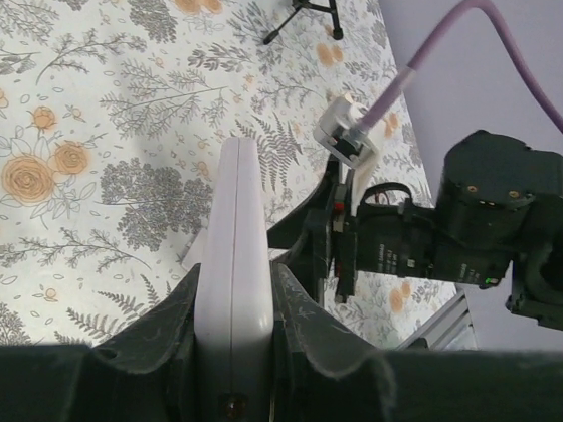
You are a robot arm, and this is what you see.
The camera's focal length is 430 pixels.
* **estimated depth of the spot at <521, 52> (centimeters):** 75.9
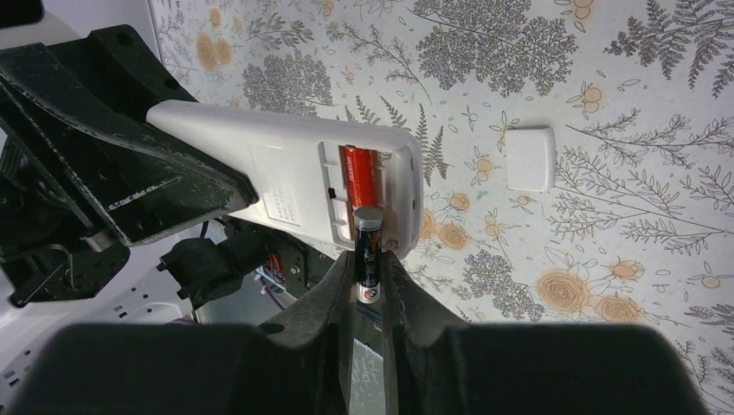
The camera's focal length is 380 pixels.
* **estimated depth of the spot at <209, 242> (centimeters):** 52.0
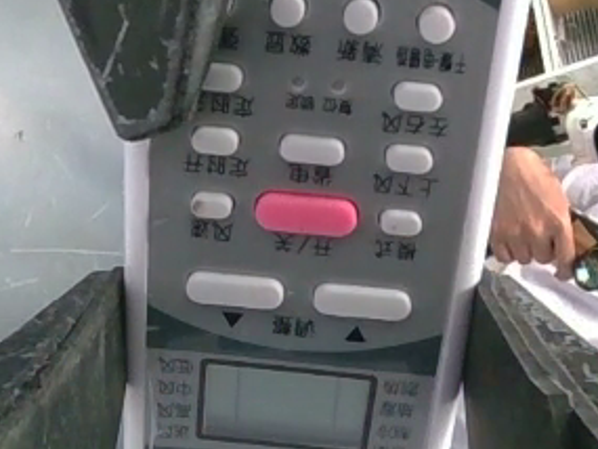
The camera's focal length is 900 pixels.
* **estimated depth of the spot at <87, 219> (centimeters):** 68.8
